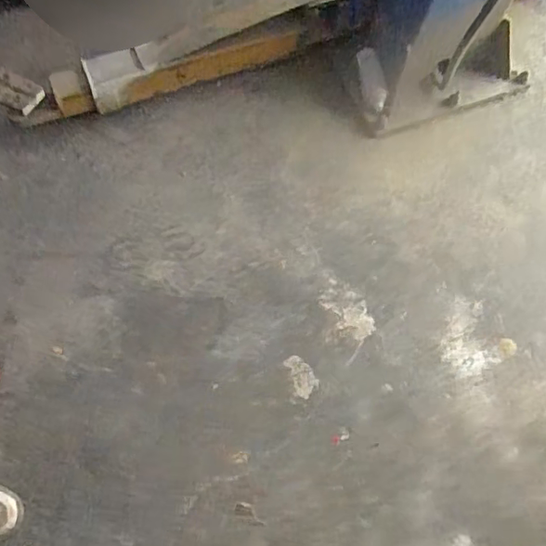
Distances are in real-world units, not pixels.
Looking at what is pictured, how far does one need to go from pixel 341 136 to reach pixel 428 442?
83.4 cm

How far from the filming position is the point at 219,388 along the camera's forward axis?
1175 mm

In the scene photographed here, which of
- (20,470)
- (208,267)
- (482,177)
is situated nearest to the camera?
(20,470)

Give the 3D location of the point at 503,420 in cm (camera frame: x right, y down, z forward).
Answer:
(49.1, 31.3, 121.0)

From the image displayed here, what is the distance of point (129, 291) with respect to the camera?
4.163 ft

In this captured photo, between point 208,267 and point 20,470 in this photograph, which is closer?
point 20,470

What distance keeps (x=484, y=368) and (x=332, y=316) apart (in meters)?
0.352

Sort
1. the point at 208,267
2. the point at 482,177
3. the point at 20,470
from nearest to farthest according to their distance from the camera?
the point at 20,470 → the point at 208,267 → the point at 482,177

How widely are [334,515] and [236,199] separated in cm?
74.5

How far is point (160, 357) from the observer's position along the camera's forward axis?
118.6cm

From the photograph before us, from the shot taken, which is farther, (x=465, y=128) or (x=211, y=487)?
(x=465, y=128)

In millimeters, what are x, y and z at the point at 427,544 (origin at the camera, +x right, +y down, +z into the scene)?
(301, 532, 1112)

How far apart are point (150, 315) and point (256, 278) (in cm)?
26.6

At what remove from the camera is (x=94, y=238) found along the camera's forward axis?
1.314m

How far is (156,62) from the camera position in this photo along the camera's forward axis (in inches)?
54.30

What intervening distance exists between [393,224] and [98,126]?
0.809 meters

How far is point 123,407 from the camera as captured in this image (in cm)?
115.1

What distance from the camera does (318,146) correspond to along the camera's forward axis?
1.506m

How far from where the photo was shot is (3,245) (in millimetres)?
1251

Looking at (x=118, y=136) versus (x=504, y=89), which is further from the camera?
(x=504, y=89)

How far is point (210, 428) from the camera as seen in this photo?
114.8 centimetres

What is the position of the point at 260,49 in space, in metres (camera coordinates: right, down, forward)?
(-0.036, -0.622, 1.489)

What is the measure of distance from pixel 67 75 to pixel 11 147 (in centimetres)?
23.9
